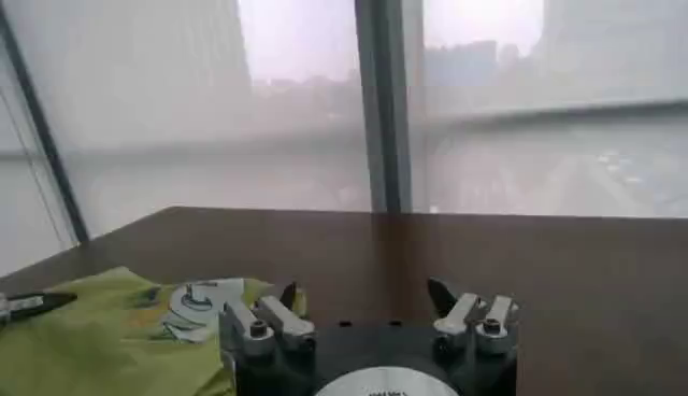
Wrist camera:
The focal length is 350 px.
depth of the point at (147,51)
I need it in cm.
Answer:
91.5
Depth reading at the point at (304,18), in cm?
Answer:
77.1
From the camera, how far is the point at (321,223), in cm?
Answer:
67.1
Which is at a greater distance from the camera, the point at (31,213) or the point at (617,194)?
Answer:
point at (31,213)
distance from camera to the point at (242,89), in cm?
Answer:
86.9
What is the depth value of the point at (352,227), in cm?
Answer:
63.7
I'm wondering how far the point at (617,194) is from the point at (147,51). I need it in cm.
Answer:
114.8
